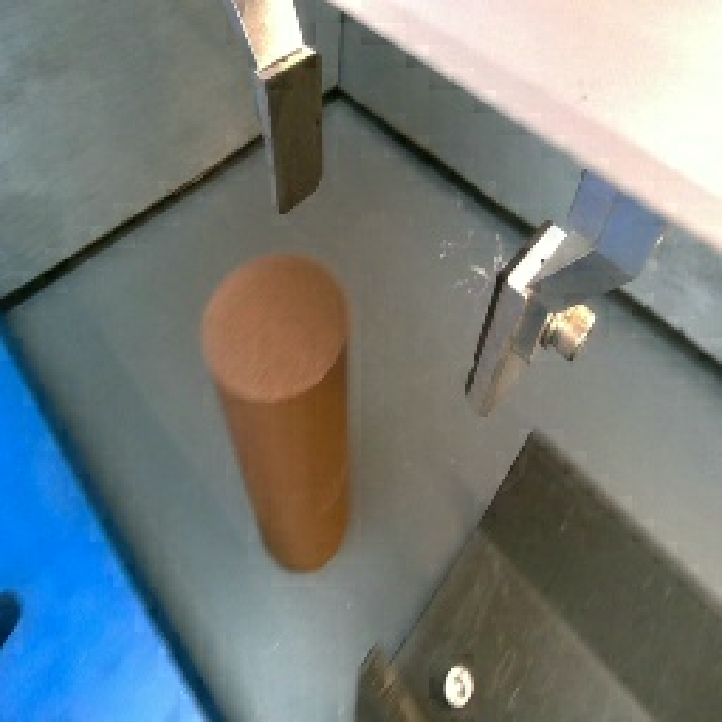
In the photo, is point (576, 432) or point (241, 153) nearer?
point (576, 432)

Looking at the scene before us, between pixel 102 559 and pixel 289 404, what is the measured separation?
3.17 inches

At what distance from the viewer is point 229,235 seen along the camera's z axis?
286mm

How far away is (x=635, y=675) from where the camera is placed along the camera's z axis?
16.1 centimetres

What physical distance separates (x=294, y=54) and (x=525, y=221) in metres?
0.21

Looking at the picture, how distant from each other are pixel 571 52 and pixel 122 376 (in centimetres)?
23.3

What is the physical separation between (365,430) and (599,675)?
122 mm

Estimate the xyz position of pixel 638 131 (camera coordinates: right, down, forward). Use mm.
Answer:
(41, -25, 62)

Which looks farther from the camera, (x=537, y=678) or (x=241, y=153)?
(x=241, y=153)

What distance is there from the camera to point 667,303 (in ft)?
0.80

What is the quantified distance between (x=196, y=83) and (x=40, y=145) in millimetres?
100

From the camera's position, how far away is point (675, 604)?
0.505 feet

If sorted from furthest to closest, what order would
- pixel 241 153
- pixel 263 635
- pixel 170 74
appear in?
pixel 241 153
pixel 170 74
pixel 263 635

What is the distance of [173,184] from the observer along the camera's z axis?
297 millimetres

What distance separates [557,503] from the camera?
17.4cm

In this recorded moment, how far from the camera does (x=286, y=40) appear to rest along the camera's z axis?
12.4cm

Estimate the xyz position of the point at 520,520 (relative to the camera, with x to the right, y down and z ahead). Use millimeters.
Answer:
(69, 48, 182)

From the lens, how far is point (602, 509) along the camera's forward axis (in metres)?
0.17

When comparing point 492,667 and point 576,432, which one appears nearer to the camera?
point 492,667

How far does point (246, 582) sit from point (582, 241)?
16.0 centimetres

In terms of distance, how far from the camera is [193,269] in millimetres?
272

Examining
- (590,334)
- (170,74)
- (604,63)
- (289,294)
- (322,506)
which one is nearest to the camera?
(604,63)

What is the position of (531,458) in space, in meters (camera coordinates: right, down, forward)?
(0.073, 0.029, 0.179)
